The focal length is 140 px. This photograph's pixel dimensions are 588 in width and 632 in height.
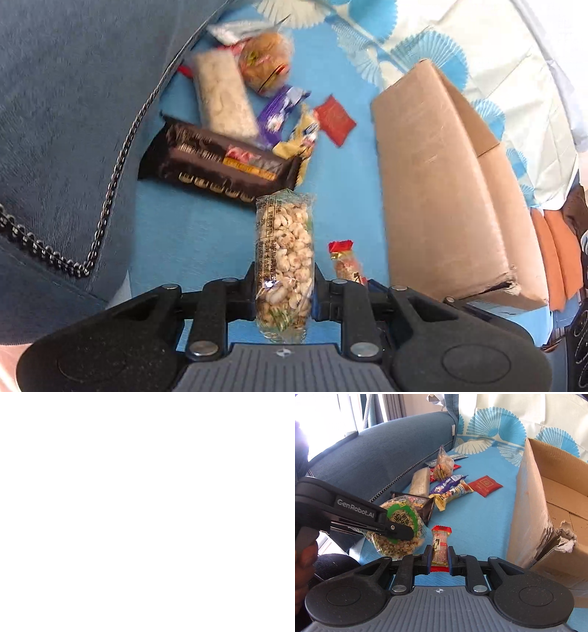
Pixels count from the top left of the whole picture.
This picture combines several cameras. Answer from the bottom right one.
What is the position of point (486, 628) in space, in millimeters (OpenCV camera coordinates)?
(16, 38, 33)

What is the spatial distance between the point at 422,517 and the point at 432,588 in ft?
0.608

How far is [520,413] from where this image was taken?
373 millimetres

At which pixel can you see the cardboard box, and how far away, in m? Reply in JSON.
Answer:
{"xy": [551, 508], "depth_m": 0.226}

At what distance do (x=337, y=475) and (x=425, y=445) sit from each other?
0.926ft

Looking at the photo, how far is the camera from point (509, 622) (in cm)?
3.4

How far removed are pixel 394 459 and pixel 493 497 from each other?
24.5 centimetres

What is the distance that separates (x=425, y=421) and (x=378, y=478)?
0.912 ft

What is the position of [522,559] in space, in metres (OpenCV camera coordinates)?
(0.082, 0.043, 0.114)

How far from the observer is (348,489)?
0.202m

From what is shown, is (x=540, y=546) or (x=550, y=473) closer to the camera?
(x=540, y=546)

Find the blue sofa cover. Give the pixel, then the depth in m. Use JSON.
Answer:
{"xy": [478, 522], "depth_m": 0.250}

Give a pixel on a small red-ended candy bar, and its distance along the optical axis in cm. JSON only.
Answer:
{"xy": [440, 546], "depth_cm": 13.6}

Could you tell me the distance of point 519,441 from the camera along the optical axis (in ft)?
1.428

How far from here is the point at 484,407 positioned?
1.371 ft

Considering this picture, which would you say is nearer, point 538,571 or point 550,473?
point 538,571

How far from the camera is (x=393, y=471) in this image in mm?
294

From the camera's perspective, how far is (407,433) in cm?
30.8

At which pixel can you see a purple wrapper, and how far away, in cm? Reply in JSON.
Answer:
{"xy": [448, 482], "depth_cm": 30.8}

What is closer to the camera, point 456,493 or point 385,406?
point 456,493

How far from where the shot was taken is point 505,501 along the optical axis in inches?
11.28
